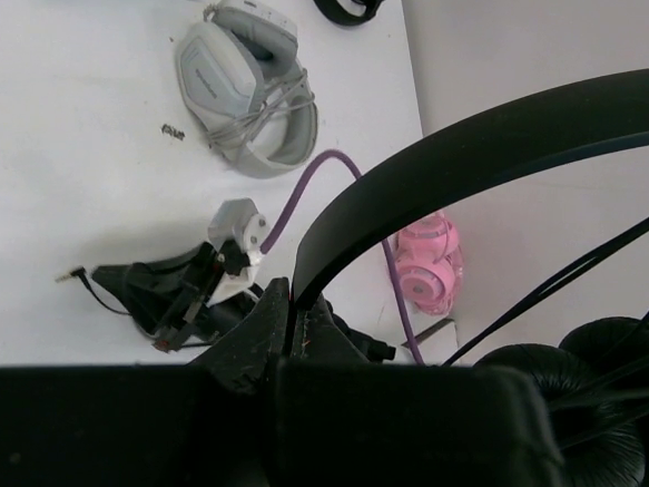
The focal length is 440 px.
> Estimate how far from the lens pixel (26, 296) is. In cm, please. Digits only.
38.5
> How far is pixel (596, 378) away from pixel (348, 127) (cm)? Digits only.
60.5
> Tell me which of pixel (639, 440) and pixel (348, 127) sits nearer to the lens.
pixel (639, 440)
